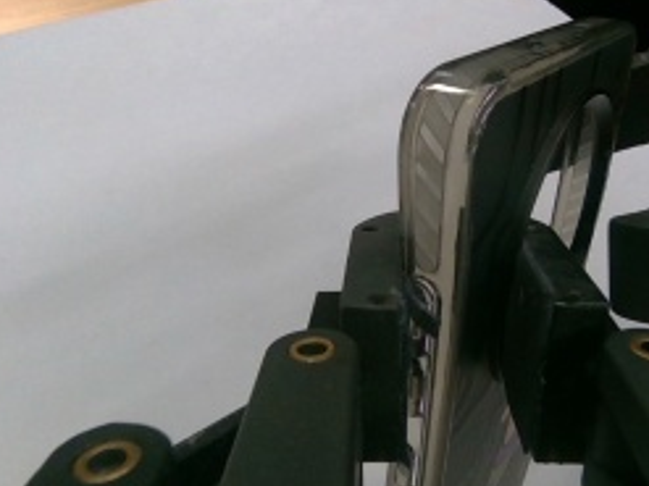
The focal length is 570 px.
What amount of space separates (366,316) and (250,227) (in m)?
0.217

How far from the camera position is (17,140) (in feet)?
0.977

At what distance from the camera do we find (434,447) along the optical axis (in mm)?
88

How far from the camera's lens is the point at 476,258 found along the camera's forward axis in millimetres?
79

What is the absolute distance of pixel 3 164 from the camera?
28.8 cm

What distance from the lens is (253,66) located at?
0.362 meters

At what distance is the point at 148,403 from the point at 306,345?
17.5cm

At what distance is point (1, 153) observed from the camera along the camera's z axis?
29.2 centimetres

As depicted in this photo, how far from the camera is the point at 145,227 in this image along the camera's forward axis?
0.279 m

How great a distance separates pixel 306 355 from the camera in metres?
0.073

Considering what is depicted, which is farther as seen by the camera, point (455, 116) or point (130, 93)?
point (130, 93)

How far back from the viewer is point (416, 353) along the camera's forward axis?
0.082 metres

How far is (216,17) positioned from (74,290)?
217mm

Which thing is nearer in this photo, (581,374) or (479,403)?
(581,374)

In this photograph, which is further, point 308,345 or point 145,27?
point 145,27

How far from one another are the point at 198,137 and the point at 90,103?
0.195 feet

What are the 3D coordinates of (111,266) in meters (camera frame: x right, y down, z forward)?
(-0.093, 0.011, 0.263)

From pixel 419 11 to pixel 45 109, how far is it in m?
0.270

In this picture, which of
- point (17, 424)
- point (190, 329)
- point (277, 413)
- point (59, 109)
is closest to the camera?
point (277, 413)

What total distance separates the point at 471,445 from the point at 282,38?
1.110ft

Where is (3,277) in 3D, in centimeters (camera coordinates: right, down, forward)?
(-13.2, 1.4, 25.2)

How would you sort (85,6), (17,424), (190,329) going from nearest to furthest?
(17,424) → (190,329) → (85,6)

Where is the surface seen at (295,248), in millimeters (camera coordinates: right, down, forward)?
(-13, 3, 284)
